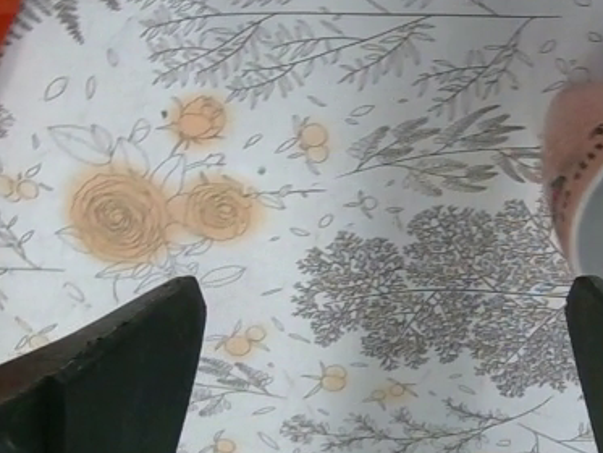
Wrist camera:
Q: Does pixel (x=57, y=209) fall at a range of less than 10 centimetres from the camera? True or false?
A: False
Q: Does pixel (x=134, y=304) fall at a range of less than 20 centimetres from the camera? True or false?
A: True
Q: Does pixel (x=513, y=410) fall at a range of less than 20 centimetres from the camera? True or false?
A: False
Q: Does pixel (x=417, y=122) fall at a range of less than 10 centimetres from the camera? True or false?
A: False
